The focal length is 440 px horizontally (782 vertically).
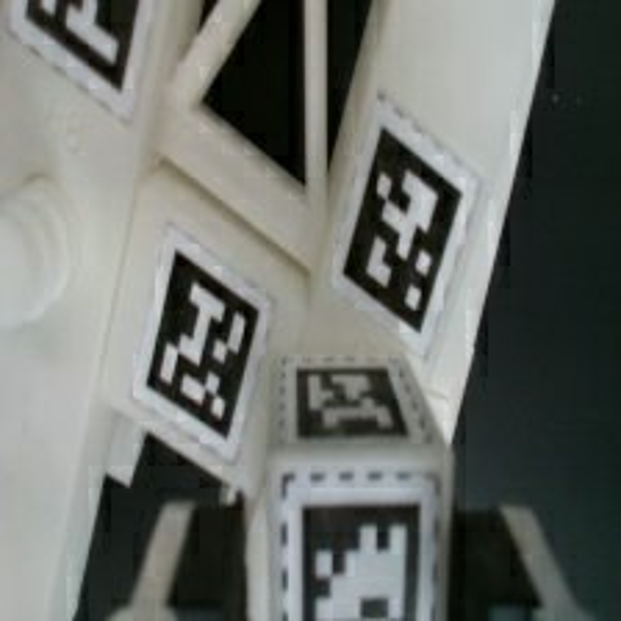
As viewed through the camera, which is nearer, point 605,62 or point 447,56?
point 447,56

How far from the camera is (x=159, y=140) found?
0.100 meters

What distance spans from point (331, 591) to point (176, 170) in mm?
64

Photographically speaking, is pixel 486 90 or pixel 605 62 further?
pixel 605 62

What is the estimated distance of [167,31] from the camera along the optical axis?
0.304 ft

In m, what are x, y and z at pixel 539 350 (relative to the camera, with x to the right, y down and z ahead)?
(0.106, 0.012, 0.207)

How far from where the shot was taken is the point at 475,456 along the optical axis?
0.216m

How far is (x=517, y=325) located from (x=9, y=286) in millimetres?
195

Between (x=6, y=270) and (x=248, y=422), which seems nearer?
(x=6, y=270)

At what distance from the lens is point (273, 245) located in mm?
107

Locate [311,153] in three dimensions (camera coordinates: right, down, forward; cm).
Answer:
(-0.1, -2.0, 10.2)

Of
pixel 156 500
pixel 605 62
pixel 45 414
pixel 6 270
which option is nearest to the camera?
pixel 6 270

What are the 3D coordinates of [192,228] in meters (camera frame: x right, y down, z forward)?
(-0.027, -0.009, 0.096)

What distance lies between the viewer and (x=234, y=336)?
0.101 meters

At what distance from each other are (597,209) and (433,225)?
0.141m

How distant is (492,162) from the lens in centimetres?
9.6

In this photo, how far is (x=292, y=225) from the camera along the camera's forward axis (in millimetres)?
105

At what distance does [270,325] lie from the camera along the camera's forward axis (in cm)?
10.1

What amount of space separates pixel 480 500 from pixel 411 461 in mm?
168

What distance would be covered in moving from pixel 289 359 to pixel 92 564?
6.86 inches

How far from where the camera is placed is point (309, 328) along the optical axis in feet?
0.331

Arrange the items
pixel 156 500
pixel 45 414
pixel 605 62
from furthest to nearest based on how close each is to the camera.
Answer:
pixel 156 500 → pixel 605 62 → pixel 45 414
